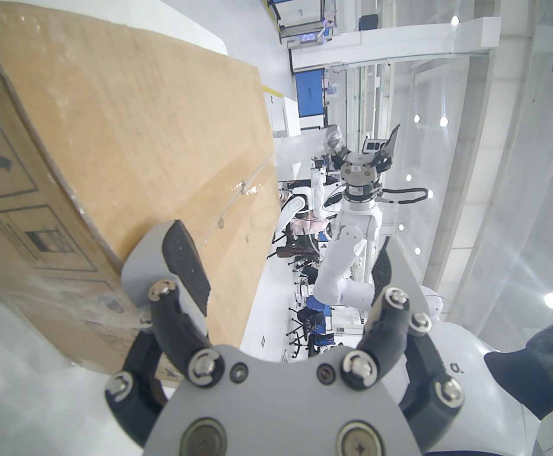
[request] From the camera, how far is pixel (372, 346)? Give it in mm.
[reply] 65 mm.
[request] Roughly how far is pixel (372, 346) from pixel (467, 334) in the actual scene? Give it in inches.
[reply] 24 in.
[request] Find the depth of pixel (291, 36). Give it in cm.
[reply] 442 cm.
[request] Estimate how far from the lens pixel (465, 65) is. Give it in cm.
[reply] 372 cm.
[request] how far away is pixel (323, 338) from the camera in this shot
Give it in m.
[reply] 4.40 m.
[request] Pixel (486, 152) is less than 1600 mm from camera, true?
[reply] Nope.
